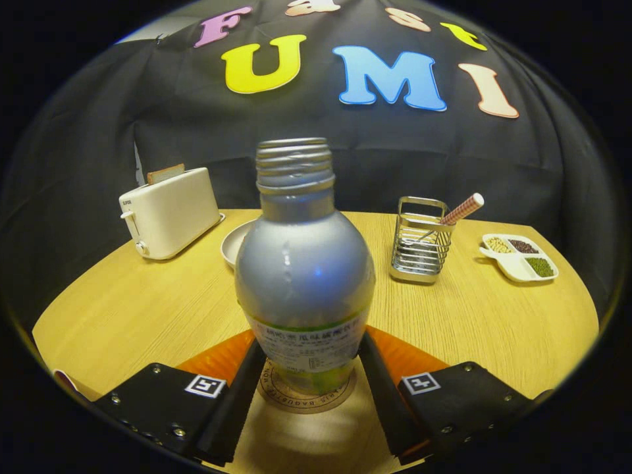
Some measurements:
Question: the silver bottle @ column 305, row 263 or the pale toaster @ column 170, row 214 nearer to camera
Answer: silver bottle

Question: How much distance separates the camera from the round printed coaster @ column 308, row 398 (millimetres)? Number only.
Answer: 119

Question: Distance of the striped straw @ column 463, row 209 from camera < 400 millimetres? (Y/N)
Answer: Y.

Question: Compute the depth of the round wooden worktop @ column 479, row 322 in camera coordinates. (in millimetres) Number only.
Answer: 170

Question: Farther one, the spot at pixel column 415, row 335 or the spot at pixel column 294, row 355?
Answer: spot at pixel column 415, row 335

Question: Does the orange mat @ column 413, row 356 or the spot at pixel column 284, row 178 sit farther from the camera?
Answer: orange mat @ column 413, row 356

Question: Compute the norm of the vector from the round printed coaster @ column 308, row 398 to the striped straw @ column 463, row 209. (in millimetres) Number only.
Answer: 231

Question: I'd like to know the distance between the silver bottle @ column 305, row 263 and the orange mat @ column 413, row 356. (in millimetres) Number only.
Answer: 86

